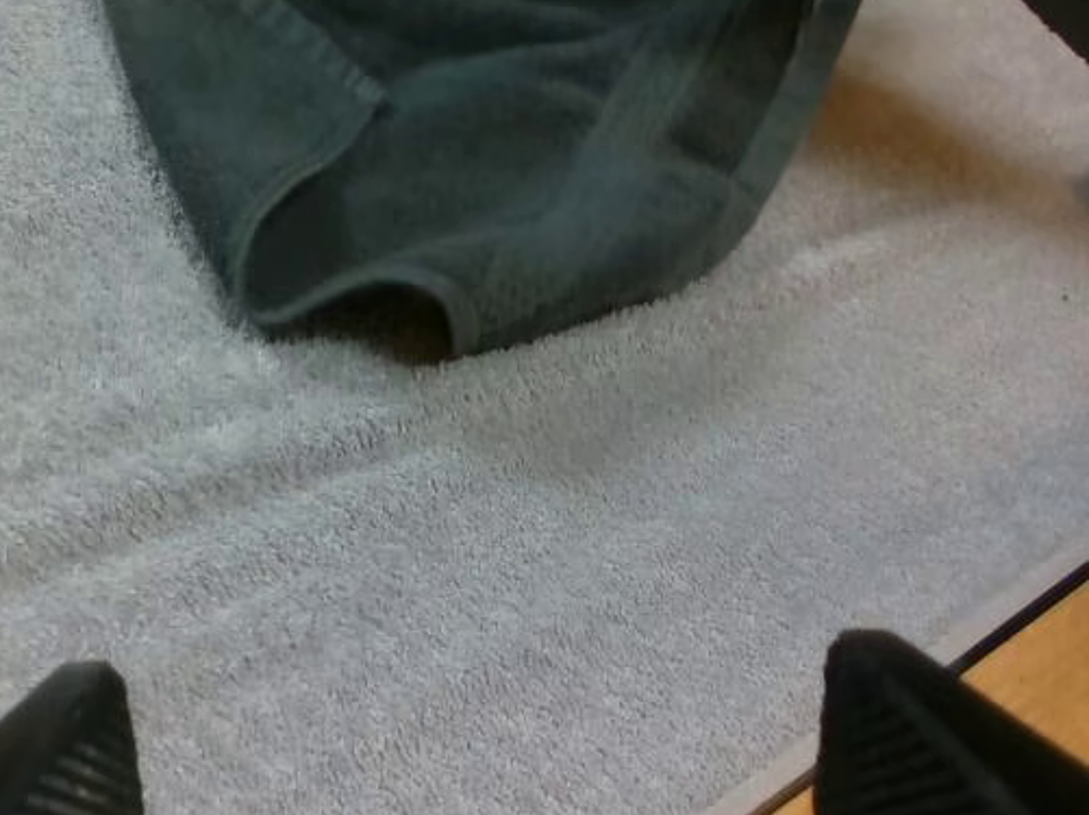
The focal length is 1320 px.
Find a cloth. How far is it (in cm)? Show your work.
Pixel: (516, 96)
Opposite edges: (140, 109), (814, 109)
Size in pixels = 814 - 140 = 674 px
Actual size ≈ 24.2 cm
Distance from the camera = focal length × actual size / size in pixels = 1320 × 24.2 / 674 = 47.4 cm
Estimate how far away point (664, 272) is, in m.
0.44
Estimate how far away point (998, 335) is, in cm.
49.5
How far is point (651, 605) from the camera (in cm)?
37.7
